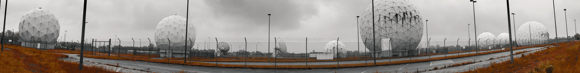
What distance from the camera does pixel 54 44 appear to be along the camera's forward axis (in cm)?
5312

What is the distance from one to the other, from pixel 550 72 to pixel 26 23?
6667cm

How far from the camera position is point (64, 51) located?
4206 cm

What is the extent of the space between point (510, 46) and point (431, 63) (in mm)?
8003

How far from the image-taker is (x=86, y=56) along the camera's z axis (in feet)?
99.2

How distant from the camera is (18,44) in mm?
60156

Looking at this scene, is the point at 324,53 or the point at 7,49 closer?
the point at 7,49

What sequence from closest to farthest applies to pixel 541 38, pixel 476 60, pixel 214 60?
pixel 476 60 → pixel 214 60 → pixel 541 38

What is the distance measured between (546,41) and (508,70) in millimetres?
74588

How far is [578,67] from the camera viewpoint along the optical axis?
1026 cm

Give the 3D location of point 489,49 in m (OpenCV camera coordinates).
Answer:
(31.13, 2.09, 51.06)

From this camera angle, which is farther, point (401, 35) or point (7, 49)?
point (401, 35)

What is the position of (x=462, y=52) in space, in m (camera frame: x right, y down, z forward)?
(25.75, 2.33, 48.78)

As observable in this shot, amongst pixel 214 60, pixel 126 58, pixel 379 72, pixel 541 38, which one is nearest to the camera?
pixel 379 72

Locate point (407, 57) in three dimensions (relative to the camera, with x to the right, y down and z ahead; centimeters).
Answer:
(1274, 233, 3541)

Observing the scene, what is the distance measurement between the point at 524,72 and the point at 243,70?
44.6ft

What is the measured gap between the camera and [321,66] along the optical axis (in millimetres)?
22562

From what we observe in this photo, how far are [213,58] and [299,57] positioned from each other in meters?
19.3

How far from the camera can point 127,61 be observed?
2523 centimetres

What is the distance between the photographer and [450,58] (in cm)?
2850

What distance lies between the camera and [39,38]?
5297 cm

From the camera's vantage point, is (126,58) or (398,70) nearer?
(398,70)

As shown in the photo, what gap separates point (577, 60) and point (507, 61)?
4.29 m
